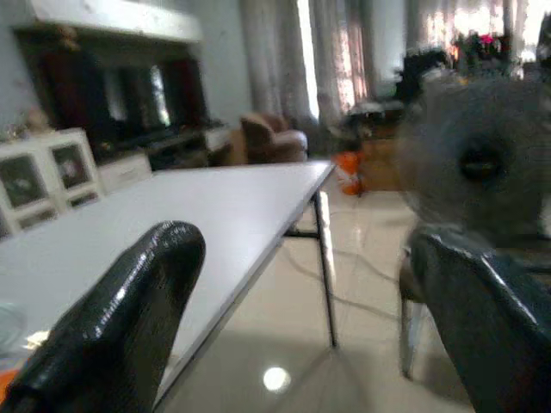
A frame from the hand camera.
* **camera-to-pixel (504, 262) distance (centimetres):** 7.3
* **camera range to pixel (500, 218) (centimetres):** 94.9
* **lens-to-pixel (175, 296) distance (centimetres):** 8.4
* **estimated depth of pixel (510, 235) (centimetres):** 96.2
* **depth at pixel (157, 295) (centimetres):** 7.4
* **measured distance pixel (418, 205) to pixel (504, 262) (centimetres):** 101.9
